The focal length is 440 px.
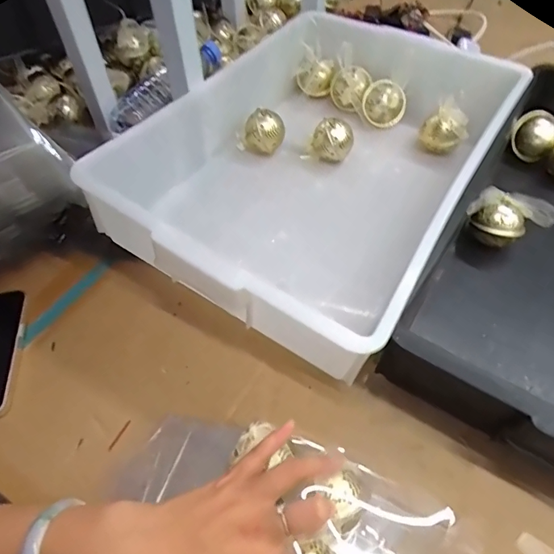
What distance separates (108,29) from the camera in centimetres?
69.1

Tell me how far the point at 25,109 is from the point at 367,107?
54.7cm

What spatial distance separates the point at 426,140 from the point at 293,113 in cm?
21.7

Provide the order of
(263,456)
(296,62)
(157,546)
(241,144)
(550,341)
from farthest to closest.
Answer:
(296,62), (241,144), (550,341), (263,456), (157,546)

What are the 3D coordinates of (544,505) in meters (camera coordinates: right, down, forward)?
(0.228, 0.195, 0.375)

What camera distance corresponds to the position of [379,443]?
40.4cm

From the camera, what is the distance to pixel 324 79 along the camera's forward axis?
71.4 centimetres

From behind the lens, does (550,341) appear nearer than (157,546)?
No

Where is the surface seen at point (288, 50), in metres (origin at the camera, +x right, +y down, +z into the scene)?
(0.017, -0.336, 0.673)

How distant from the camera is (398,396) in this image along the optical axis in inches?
17.34

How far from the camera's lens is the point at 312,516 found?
0.28 m

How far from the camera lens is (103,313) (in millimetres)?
482

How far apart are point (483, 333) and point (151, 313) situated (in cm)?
35.4

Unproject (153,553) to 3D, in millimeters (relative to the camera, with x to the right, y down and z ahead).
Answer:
(-76, 171, 268)

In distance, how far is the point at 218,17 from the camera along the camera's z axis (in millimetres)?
874

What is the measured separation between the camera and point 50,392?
434 millimetres

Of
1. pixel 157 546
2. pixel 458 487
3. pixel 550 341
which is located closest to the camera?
pixel 157 546

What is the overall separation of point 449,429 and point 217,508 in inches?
9.35

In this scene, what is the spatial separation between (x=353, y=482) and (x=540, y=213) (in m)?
0.38

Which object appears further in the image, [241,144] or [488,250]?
[241,144]

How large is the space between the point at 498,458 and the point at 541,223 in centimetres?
27.7

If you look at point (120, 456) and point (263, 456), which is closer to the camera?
point (263, 456)

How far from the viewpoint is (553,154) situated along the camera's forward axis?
23.77 inches
